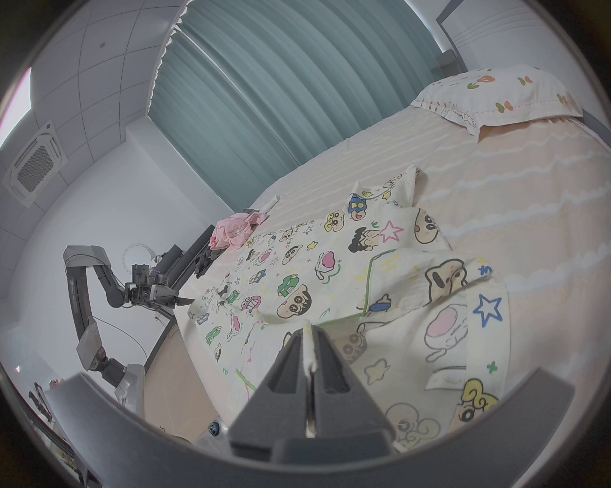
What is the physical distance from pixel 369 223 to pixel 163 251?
2943 millimetres

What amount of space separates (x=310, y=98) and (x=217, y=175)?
174.7 centimetres

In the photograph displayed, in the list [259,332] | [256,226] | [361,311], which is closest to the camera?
[361,311]

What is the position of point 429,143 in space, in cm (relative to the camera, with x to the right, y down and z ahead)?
(29.6, -24.0, 29.7)

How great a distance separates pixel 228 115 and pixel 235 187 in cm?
105.2

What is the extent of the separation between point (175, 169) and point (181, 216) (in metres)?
0.79

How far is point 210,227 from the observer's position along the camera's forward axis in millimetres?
2473

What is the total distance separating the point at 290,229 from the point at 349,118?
1340mm

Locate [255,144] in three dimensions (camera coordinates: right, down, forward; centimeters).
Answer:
(-57.0, -113.5, 165.1)

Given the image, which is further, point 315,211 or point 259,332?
point 315,211

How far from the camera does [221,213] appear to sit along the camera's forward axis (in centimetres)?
260.9

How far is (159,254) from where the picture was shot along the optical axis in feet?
6.67

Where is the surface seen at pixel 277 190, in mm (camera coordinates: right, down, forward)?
(-200, -382, 1140)

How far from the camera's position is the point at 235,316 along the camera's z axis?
9.86 inches

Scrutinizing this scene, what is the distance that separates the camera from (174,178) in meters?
2.09

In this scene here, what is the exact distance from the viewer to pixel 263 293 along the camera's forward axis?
0.30 m

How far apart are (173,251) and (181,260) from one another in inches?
8.60

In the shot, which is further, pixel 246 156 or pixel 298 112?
pixel 246 156

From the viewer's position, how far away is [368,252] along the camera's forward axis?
213 mm

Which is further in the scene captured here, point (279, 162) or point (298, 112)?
point (279, 162)

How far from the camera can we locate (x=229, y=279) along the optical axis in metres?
0.45

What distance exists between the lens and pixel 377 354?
0.358ft

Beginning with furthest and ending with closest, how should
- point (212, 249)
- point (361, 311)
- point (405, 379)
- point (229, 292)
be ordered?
point (212, 249)
point (229, 292)
point (361, 311)
point (405, 379)
